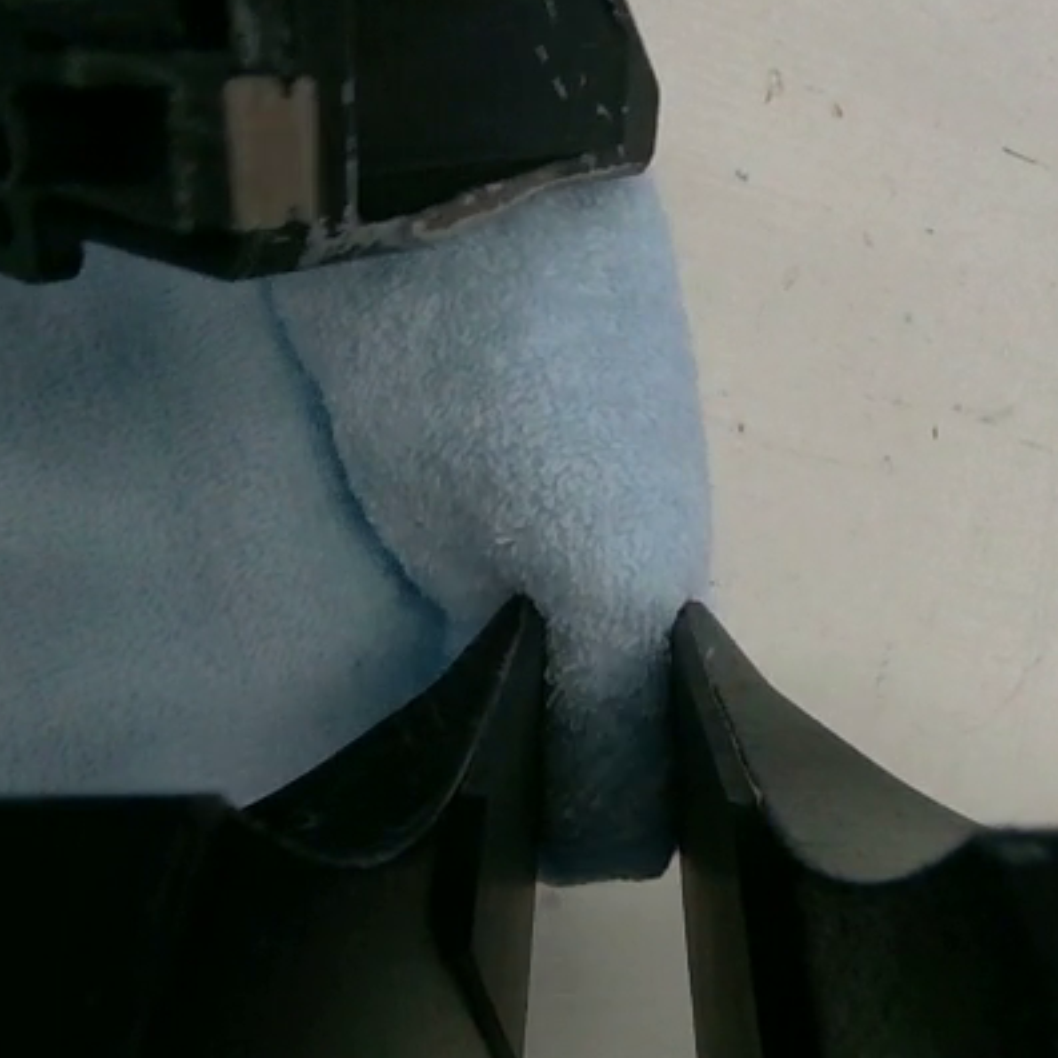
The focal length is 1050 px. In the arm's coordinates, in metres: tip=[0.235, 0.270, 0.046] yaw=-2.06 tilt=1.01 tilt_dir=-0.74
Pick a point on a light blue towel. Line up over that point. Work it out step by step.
Light blue towel: at (137, 526)
Spot straight below the gripper: (608, 627)
Gap right in the picture ≈ -0.063 m
Gap up in the picture ≈ 0.015 m
Picture right, in the arm's axes = (cos(yaw), sin(yaw)) = (cos(-2.06), sin(-2.06)) = (-0.470, -0.883)
Picture up, in the arm's axes = (-sin(yaw), cos(yaw)) = (0.883, -0.470)
Move = gap right · picture right + gap up · picture up = -0.063 · (-0.470, -0.883) + 0.015 · (0.883, -0.470) = (0.043, 0.049) m
Target = tip + move = (0.235, 0.270) + (0.043, 0.049) = (0.278, 0.319) m
Distance to move = √(0.043² + 0.049²) = 0.065 m
Already lined up (within 0.02 m)? 0.065 ≥ 0.02, so no
